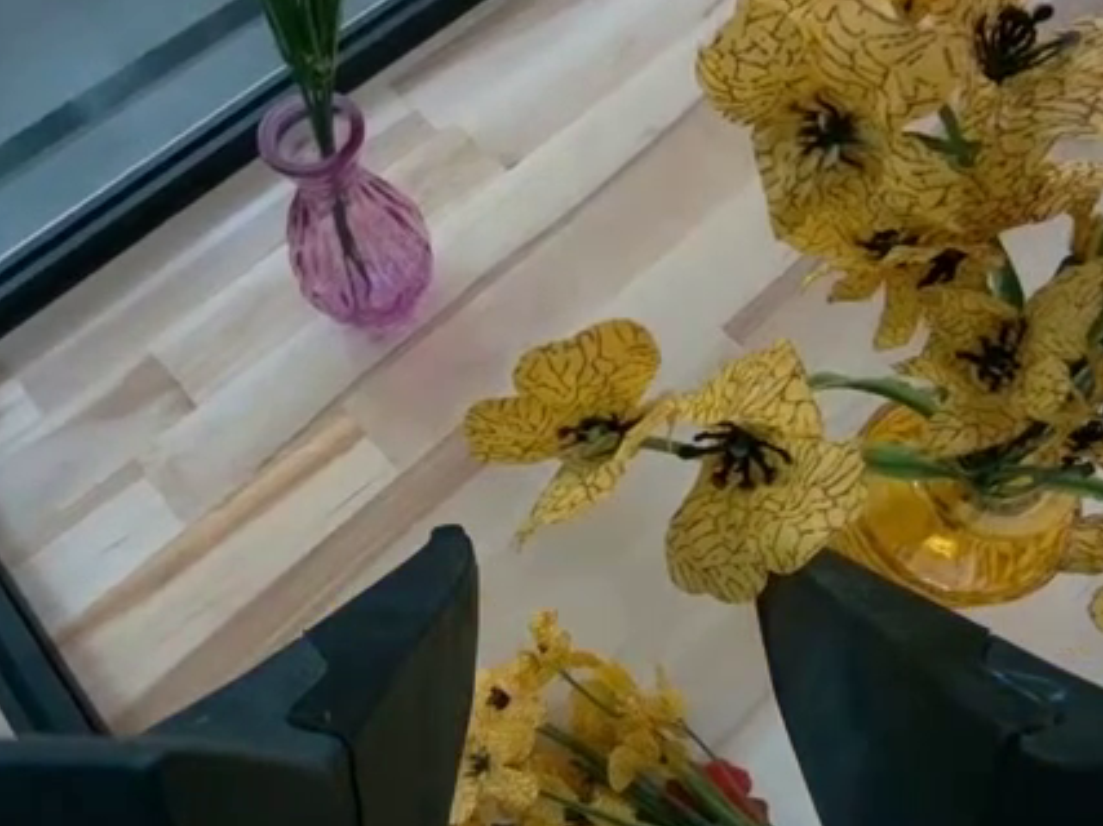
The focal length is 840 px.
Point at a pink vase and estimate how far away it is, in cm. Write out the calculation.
Location: (357, 231)
Edge pixels: (289, 225), (403, 194)
Span in pixels = √((403 − 289)² + (225 − 194)²) = 118 px
Real span ≈ 4.7 cm
Distance from the camera = focal length × real span ÷ span in pixels = 840 × 4.7 ÷ 118 = 33.5 cm
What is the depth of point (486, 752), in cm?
26.2
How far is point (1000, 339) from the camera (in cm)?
11.7
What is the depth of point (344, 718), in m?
0.060
